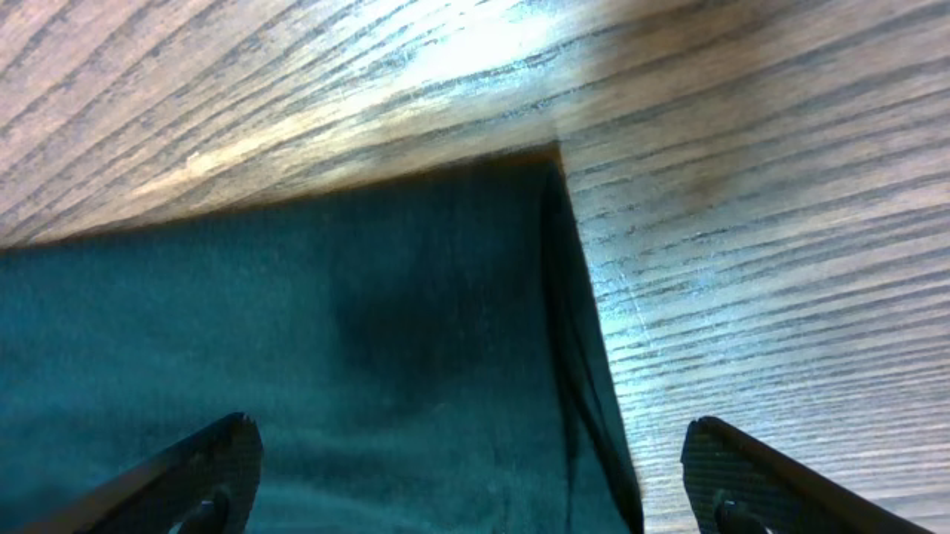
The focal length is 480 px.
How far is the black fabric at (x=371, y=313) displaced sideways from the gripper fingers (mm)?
29 mm left
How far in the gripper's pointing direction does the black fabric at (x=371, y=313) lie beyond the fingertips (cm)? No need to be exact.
5 cm
